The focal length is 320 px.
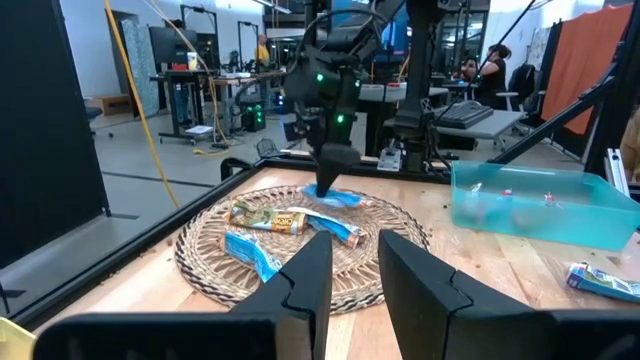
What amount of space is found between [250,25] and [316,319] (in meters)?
5.935

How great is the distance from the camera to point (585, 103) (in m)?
0.622

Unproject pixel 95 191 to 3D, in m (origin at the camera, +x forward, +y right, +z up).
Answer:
(2.353, -1.668, -0.061)

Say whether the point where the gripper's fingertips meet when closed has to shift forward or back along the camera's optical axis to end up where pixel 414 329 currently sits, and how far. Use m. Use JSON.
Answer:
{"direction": "back", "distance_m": 0.034}

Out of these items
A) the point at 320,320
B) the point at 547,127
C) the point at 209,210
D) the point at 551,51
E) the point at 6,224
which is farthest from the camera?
the point at 551,51

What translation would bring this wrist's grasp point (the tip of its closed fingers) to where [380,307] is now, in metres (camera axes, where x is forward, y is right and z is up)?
(0.249, 0.054, -0.119)

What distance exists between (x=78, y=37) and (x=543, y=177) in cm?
636.7

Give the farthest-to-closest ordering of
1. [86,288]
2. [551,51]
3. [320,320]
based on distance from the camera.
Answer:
[551,51] → [86,288] → [320,320]

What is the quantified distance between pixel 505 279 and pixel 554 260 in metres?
0.101

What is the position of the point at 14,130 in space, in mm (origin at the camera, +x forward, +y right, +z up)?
(1796, -1728, 296)

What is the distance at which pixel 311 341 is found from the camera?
0.061 metres

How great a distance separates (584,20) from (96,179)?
197.95 inches

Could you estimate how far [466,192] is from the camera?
53.0 cm

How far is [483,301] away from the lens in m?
0.060

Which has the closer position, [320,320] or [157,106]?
[320,320]

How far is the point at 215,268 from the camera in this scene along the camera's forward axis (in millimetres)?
408

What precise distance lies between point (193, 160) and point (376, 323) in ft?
12.708

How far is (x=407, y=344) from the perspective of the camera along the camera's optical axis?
0.080m

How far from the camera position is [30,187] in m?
1.909

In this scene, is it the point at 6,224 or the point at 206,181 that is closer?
the point at 6,224

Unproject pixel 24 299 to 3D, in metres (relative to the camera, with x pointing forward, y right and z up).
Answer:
(1.584, -1.474, -0.574)

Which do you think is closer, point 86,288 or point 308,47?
point 86,288

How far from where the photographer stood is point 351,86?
50.2cm

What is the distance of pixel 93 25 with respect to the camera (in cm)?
511.8

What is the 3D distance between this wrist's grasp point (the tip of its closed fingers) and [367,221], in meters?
0.438

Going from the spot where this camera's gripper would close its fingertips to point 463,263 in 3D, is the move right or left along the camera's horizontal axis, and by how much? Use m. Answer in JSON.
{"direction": "right", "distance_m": 0.182}

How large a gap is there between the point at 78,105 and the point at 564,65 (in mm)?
5077
